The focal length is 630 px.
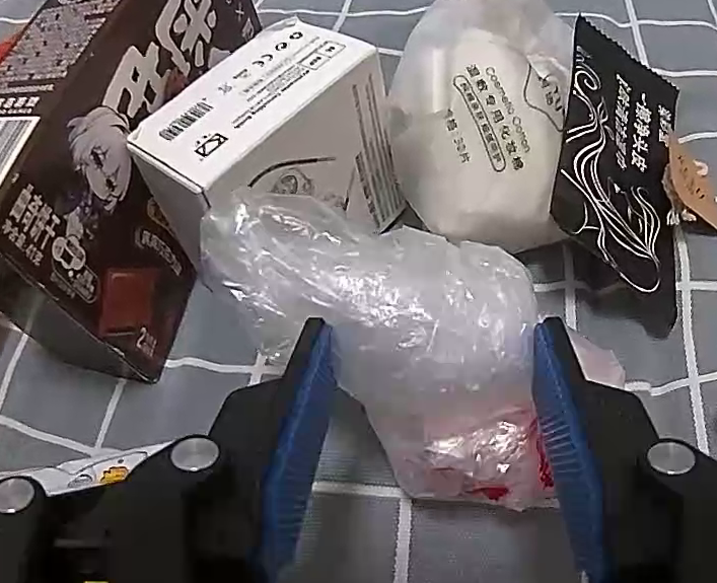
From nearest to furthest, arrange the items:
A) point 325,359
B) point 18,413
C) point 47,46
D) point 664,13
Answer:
point 325,359 < point 47,46 < point 18,413 < point 664,13

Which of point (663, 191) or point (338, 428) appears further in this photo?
point (663, 191)

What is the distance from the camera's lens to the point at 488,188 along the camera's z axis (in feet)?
0.595

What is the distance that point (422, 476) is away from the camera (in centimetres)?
14.7

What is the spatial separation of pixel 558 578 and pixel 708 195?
0.498 feet

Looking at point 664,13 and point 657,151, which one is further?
point 664,13

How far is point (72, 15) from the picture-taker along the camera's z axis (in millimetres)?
162

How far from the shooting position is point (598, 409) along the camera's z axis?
3.51 inches

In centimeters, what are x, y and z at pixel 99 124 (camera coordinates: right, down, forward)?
(-7.2, -4.3, 15.7)

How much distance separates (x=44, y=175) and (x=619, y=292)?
178 millimetres

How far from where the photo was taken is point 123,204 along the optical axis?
172 mm

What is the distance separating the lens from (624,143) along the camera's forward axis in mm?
205

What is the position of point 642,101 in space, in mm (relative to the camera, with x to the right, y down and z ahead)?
(112, -73, 221)

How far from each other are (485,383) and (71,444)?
14.0 centimetres

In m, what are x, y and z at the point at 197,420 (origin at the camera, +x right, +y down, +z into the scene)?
(-0.050, 0.041, 0.189)

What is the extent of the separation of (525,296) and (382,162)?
89 mm

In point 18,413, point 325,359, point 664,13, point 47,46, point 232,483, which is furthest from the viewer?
point 664,13

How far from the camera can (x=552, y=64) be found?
0.196 meters

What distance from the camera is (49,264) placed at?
146mm

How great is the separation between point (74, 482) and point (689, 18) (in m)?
0.337

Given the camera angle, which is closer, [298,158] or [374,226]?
[298,158]

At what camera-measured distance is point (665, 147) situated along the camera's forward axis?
21.8cm

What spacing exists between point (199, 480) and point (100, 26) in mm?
132
